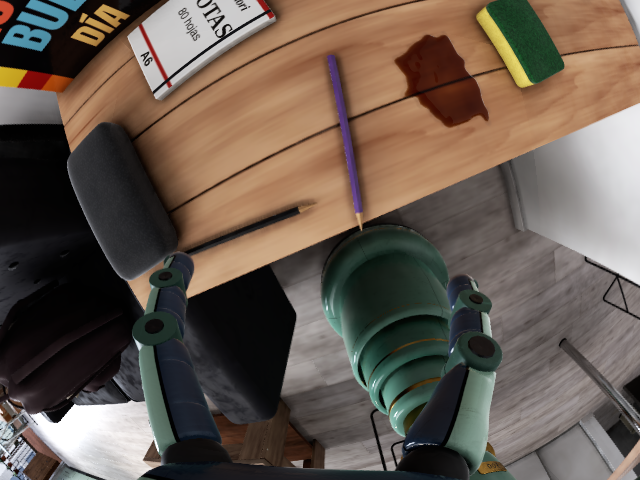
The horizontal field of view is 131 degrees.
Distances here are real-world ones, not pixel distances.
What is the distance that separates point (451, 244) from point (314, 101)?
973 mm

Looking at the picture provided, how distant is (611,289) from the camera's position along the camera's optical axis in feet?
3.52

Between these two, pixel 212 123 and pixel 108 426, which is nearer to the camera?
pixel 212 123

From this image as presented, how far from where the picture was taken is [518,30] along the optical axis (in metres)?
0.17

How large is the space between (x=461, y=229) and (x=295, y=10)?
1.02 meters

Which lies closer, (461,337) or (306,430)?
(461,337)

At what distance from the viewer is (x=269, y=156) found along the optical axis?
25.9 cm

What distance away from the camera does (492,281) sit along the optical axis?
3.536 feet

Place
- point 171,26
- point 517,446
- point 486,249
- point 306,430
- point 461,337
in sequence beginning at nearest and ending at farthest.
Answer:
point 461,337, point 171,26, point 486,249, point 306,430, point 517,446

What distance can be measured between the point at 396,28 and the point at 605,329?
7.573 ft

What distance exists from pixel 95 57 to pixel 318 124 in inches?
12.21

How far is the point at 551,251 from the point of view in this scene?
102.6cm

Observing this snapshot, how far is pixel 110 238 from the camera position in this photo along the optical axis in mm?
234

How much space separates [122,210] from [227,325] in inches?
14.64

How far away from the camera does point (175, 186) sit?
26.4 centimetres

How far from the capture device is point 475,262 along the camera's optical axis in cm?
105.6

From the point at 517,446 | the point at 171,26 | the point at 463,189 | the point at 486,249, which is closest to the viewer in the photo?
the point at 171,26

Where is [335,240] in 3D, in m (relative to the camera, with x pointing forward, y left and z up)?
(1.053, -0.058, -0.002)

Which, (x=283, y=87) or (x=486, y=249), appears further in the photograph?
(x=486, y=249)

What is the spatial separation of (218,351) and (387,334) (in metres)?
0.36

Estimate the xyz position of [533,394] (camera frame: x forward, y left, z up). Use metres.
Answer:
(1.300, -1.444, -1.045)

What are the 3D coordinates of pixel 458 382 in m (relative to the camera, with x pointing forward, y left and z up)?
(0.047, -0.028, -0.029)

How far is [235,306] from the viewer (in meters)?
0.60
